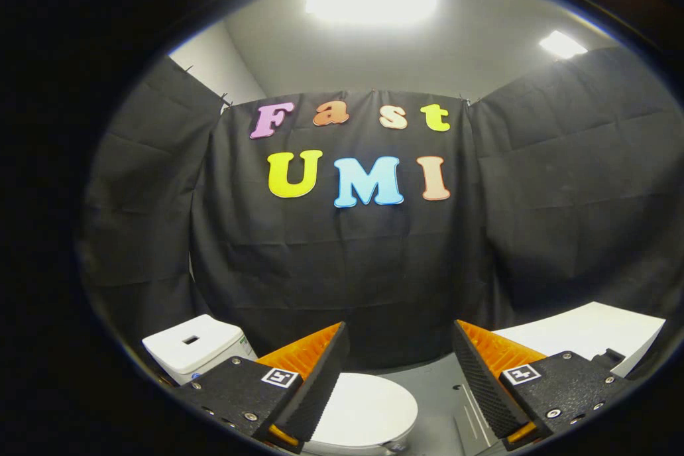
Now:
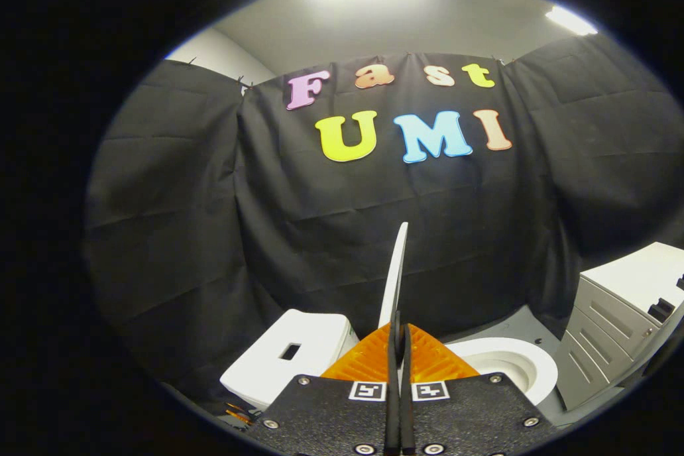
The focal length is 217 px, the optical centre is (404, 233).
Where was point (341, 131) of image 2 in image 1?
[288, 167]
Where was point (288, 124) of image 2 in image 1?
[247, 152]
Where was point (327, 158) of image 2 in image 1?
[270, 191]
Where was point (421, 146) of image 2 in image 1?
[353, 192]
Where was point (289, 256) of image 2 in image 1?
[225, 275]
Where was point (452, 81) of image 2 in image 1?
[404, 124]
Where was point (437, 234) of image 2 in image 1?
[356, 277]
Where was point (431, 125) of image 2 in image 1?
[368, 171]
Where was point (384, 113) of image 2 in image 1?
[329, 153]
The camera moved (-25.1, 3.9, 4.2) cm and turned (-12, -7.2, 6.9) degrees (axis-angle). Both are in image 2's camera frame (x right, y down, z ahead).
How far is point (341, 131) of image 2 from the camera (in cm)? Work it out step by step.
In image 1: (288, 167)
Lens distortion: too large to triangulate
Depth: about 94.5 cm
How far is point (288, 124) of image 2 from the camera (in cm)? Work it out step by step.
In image 1: (247, 152)
Lens distortion: too large to triangulate
Depth: about 89.4 cm
